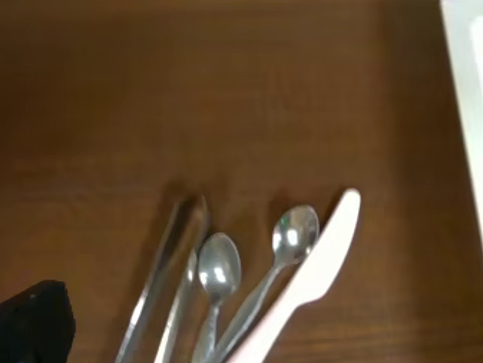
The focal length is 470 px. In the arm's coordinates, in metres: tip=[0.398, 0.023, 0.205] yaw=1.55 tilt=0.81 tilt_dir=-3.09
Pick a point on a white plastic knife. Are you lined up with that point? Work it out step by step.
White plastic knife: pixel (311, 281)
Going straight down, the gripper lands at: (315, 307)
Gap right in the image ~ -0.003 m
Gap up in the image ~ 0.015 m
Image right, in the arm's axes = (cos(yaw), sin(yaw)) = (cos(1.55), sin(1.55)) = (0.021, 1.000)
Image up, in the arm's axes = (-sin(yaw), cos(yaw)) = (-1.000, 0.021)
Move = gap right * image right + gap up * image up = -0.003 * (0.021, 1.000) + 0.015 * (-1.000, 0.021) = (-0.015, -0.003) m
Target = tip + move = (0.398, 0.023) + (-0.015, -0.003) = (0.383, 0.020) m
Length of the move = sqrt((-0.015)**2 + (-0.003)**2) = 0.015 m
Lined up (within 0.02 m)? 0.015 < 0.02, so yes
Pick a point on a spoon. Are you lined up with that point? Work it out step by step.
Spoon: pixel (218, 257)
Going straight down, the gripper lands at: (315, 307)
Gap right in the image ~ -0.061 m
Gap up in the image ~ 0.029 m
Image right, in the arm's axes = (cos(yaw), sin(yaw)) = (cos(1.55), sin(1.55)) = (0.021, 1.000)
Image up, in the arm's axes = (-sin(yaw), cos(yaw)) = (-1.000, 0.021)
Move = gap right * image right + gap up * image up = -0.061 * (0.021, 1.000) + 0.029 * (-1.000, 0.021) = (-0.030, -0.060) m
Target = tip + move = (0.398, 0.023) + (-0.030, -0.060) = (0.368, -0.037) m
Length of the move = sqrt((-0.030)**2 + (-0.060)**2) = 0.067 m
Lined up (within 0.02 m)? 0.067 >= 0.02, so no
